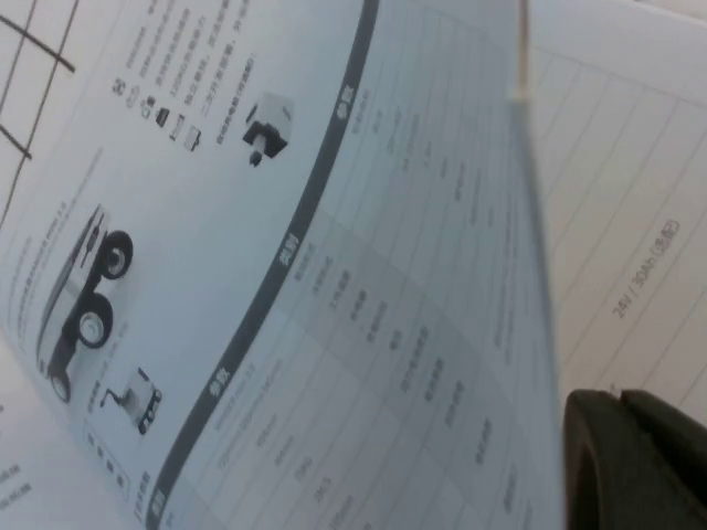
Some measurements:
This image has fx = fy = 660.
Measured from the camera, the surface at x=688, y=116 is 6.2 in away.
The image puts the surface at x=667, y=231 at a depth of 6.2 in.
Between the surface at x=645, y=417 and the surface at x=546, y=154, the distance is 3.9 in.
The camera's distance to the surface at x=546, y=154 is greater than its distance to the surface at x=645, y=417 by 3.3 in.
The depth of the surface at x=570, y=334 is 6.7 in.
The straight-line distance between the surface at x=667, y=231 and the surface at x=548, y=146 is 1.6 in.
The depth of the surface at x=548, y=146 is 7.1 in.
